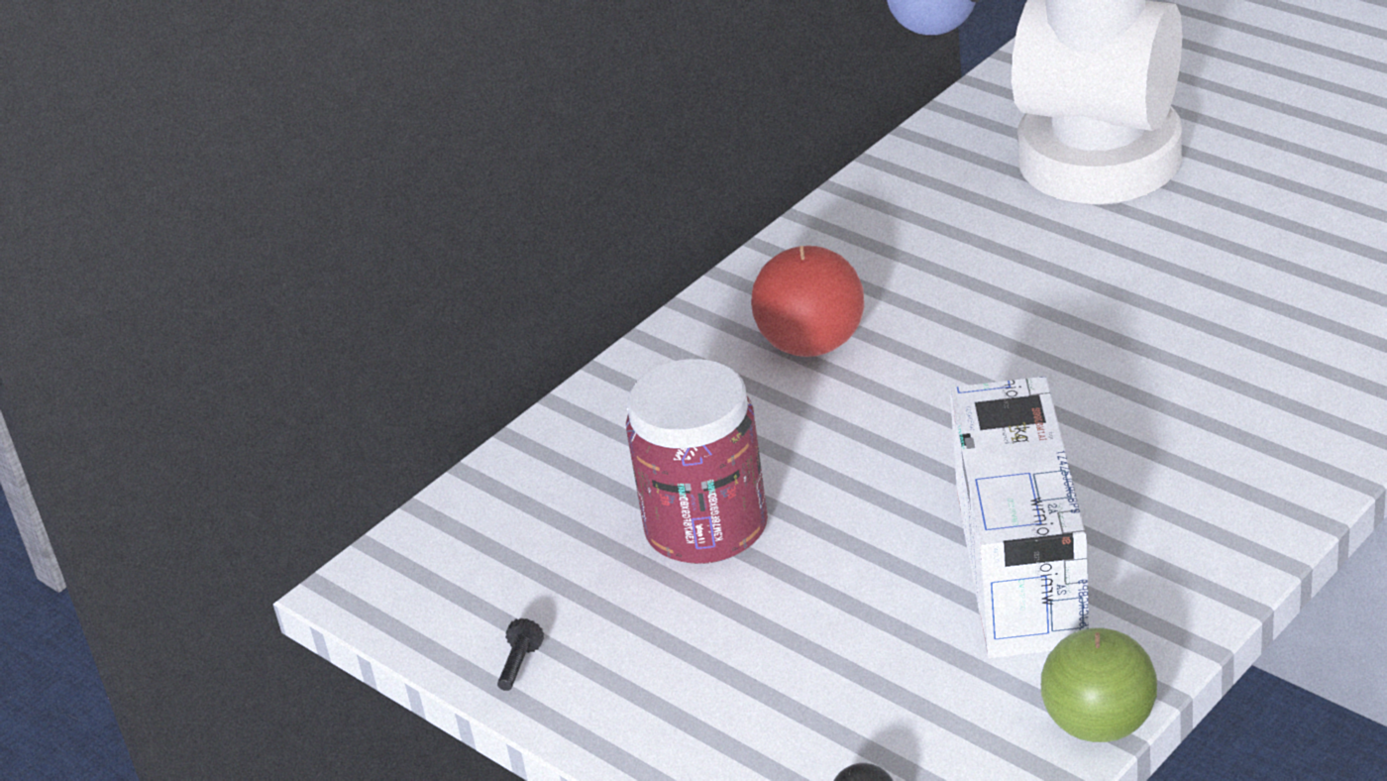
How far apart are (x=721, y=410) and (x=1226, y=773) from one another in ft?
3.959

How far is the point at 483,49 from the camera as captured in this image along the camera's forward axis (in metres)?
1.980

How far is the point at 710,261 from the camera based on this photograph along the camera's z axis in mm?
2309

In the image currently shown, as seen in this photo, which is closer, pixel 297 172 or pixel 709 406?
pixel 709 406

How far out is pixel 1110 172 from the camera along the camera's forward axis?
186.6cm

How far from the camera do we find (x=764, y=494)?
64.03 inches

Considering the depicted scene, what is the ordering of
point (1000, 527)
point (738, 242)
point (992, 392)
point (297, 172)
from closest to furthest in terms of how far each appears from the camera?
point (1000, 527) < point (992, 392) < point (297, 172) < point (738, 242)

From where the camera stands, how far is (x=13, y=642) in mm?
2960

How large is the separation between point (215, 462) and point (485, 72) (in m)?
0.381

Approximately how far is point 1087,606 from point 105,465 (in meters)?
0.755

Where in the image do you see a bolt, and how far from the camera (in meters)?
(520, 643), 1.558 meters

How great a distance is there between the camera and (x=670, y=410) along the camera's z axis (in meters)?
1.567

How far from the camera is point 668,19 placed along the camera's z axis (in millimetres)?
2141

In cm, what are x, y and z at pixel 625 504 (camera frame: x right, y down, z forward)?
(-4.6, 7.8, 167.7)

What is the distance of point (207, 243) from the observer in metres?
1.827

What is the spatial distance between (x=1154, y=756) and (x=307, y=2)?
2.735 feet

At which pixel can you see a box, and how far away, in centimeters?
[1018,515], 148.0 centimeters

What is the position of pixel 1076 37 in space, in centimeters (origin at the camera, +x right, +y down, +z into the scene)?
(28.4, -26.2, 182.6)

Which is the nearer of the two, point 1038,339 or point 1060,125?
point 1038,339
